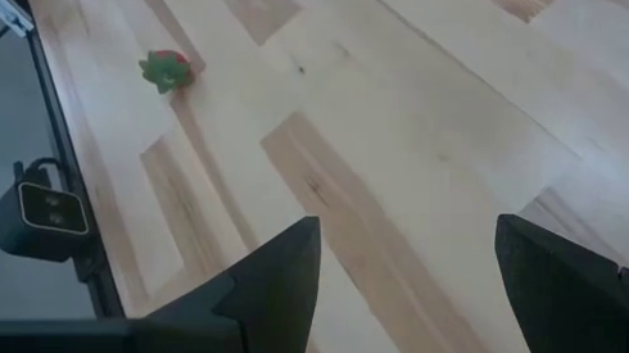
Prompt: For the strawberry at pixel <167, 67>, is its width over 3 in?
Response: nope

Prompt: Could you estimate how far the strawberry at pixel <167, 67> is from the camera?
Response: 12.8 in

